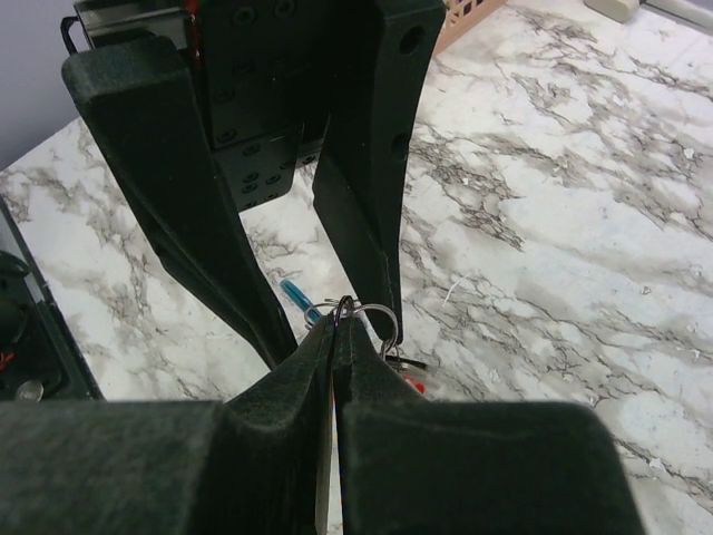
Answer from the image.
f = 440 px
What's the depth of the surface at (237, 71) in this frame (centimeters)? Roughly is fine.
11 cm
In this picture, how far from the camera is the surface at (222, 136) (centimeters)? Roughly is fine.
13 cm
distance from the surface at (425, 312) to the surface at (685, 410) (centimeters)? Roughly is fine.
20 cm
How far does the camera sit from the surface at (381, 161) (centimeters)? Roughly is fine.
14 cm
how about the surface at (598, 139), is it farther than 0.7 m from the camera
No
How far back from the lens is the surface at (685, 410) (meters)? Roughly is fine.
0.32 m
